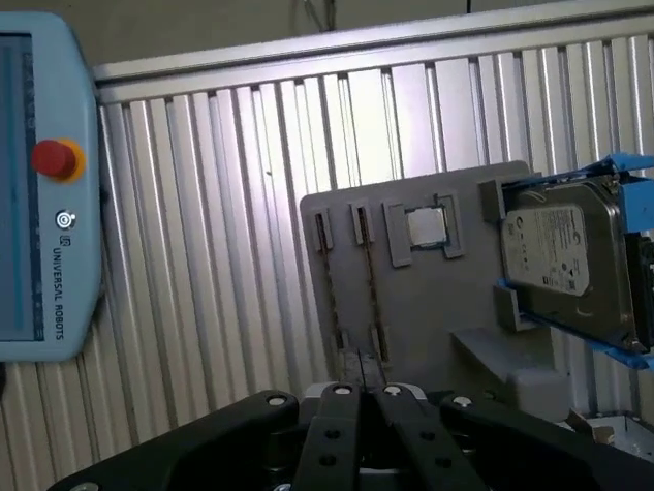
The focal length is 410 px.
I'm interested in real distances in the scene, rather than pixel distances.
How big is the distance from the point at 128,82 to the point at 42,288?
0.652 feet

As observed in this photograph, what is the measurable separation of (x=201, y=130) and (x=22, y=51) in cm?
15.5

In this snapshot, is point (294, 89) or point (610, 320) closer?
point (610, 320)

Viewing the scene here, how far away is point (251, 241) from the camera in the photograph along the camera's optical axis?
1.229 feet

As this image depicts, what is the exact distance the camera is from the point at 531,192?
29.7cm

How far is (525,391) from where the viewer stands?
0.233 m

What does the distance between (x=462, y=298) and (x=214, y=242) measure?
0.757ft

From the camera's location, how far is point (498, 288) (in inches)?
13.93

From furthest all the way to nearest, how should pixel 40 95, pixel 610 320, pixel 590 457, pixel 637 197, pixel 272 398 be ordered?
1. pixel 40 95
2. pixel 610 320
3. pixel 637 197
4. pixel 272 398
5. pixel 590 457

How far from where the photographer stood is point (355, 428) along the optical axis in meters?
0.091

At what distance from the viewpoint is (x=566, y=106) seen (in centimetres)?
36.8

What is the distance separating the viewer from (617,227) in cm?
21.9

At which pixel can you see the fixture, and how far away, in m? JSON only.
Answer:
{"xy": [436, 308], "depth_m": 0.367}

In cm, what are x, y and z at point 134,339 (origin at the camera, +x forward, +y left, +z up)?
(38.0, 18.0, -8.8)

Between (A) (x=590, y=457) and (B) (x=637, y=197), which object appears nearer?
(A) (x=590, y=457)

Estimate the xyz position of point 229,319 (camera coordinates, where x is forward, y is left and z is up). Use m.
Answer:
(0.378, 0.090, -0.069)

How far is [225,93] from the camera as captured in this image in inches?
14.46

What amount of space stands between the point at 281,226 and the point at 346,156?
87mm

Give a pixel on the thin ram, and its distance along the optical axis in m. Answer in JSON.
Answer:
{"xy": [373, 292], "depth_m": 0.364}

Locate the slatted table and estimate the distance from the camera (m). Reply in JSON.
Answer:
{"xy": [203, 203], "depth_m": 0.375}
